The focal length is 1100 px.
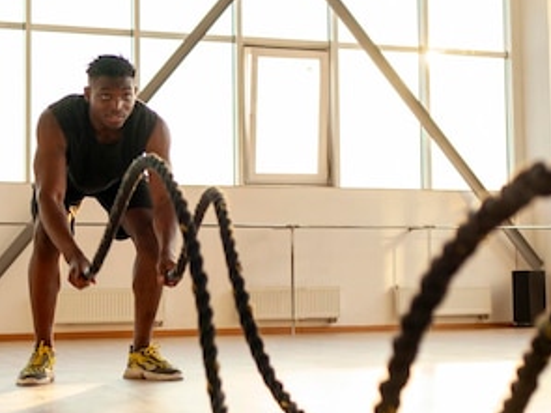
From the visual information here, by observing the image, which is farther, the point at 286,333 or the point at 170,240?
the point at 286,333

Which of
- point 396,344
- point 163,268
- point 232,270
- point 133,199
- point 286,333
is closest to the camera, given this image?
point 396,344

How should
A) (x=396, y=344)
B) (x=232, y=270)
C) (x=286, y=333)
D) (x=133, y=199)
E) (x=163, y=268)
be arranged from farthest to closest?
(x=286, y=333), (x=133, y=199), (x=163, y=268), (x=232, y=270), (x=396, y=344)

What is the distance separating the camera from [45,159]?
403cm

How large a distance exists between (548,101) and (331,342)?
4224 mm

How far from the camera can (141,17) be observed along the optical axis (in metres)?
10.5

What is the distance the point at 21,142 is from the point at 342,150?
3110mm

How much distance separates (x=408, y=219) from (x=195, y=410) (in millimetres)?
7799

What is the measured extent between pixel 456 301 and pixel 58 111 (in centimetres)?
723

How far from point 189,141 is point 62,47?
1442 mm

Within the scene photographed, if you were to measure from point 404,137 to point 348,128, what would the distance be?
60 centimetres

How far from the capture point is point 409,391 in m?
3.87

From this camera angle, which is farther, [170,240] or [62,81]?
[62,81]

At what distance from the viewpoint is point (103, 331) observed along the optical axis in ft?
32.6

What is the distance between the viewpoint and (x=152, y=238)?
14.2ft

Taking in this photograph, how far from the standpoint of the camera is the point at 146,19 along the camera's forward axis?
10.6m

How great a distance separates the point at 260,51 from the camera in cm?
1081

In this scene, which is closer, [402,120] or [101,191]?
[101,191]

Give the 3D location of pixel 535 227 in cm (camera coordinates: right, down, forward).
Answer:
(245, 19, 1028)

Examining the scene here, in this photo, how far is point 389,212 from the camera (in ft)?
35.4

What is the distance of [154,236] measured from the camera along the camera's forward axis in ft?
14.2

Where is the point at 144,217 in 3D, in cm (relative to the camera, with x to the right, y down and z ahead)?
(-51, 4, 432)

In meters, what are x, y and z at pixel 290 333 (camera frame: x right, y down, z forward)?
(0.14, 1.18, 10.21)
